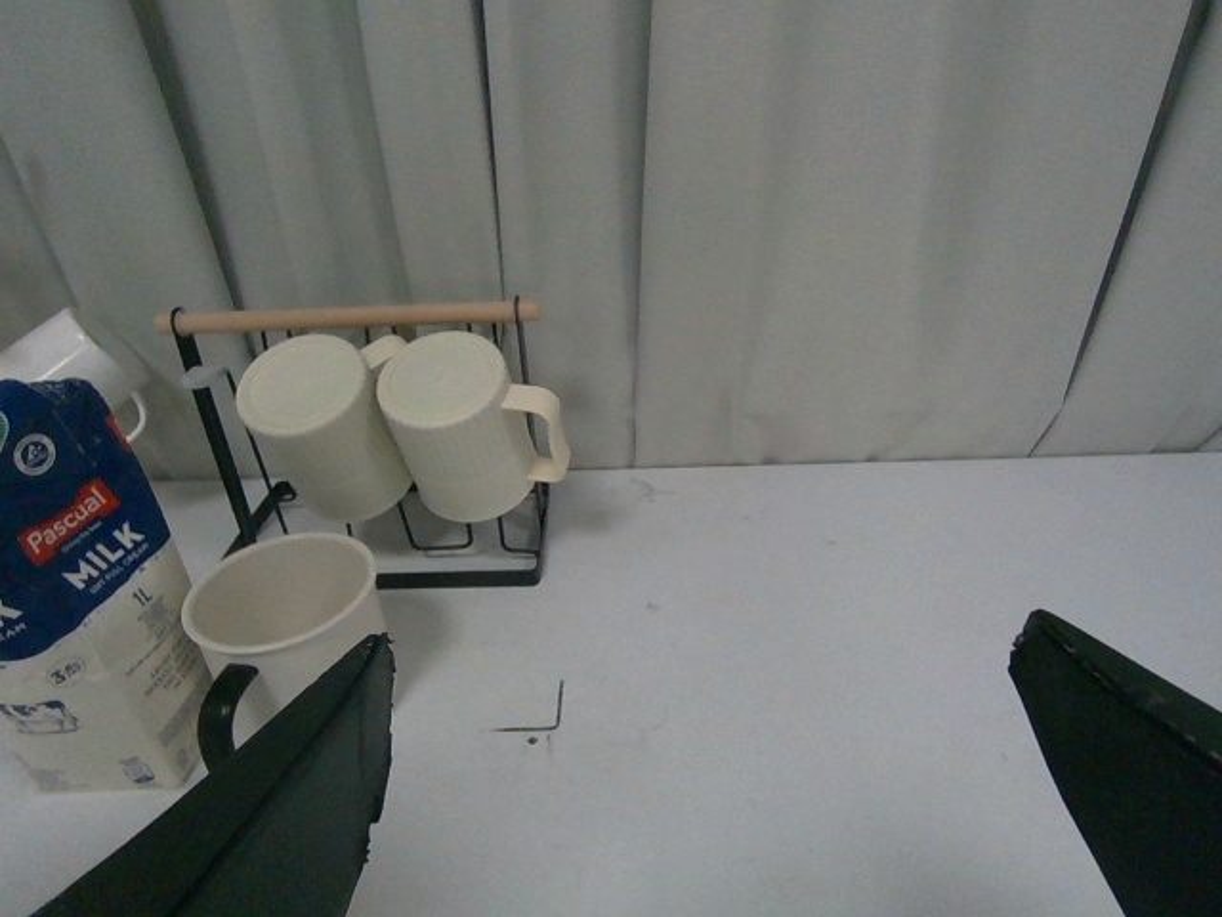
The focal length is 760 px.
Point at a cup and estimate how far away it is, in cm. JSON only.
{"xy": [455, 411], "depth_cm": 42.2}
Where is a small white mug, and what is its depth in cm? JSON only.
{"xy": [287, 602], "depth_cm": 43.9}
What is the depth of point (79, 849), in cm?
36.5
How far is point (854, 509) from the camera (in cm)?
59.9
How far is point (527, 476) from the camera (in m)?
0.487
